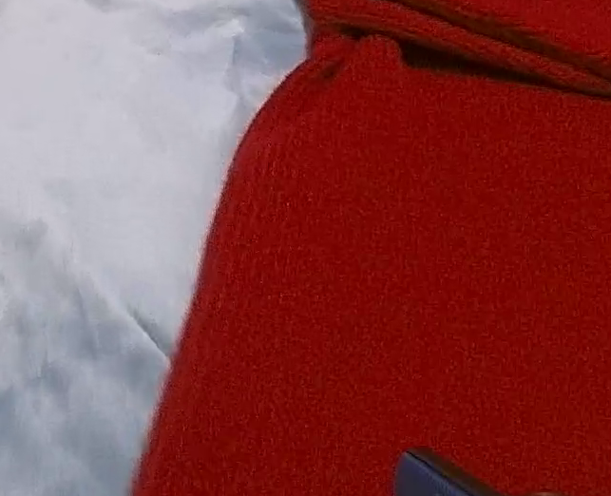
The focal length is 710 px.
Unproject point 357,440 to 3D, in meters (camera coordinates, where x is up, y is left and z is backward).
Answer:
(-0.074, -0.022, -0.266)

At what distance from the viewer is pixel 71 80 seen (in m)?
0.395

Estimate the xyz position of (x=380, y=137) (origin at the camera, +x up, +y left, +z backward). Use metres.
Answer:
(0.060, -0.042, -0.381)

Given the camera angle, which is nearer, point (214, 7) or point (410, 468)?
point (410, 468)

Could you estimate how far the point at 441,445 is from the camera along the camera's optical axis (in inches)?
10.73

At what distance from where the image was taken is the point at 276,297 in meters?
0.302

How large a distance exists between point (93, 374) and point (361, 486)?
117mm

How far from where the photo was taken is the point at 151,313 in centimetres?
29.9

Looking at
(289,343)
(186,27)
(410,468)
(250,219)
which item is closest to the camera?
(410,468)

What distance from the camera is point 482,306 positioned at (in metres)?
0.321

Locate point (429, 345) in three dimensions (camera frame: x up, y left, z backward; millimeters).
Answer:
(-42, -55, -302)

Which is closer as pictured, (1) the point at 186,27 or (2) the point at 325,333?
(2) the point at 325,333

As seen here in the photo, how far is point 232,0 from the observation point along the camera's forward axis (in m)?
0.474

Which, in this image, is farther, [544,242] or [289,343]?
[544,242]

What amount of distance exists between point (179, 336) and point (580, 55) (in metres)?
0.337

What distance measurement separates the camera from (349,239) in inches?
13.05

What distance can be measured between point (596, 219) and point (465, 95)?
11.5cm

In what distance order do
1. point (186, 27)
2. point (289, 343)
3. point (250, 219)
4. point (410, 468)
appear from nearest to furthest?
1. point (410, 468)
2. point (289, 343)
3. point (250, 219)
4. point (186, 27)

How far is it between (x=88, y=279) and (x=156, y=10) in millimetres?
230

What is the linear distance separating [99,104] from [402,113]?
6.85 inches

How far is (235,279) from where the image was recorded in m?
0.304

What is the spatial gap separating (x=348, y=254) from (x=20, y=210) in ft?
0.530

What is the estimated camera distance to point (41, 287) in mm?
298
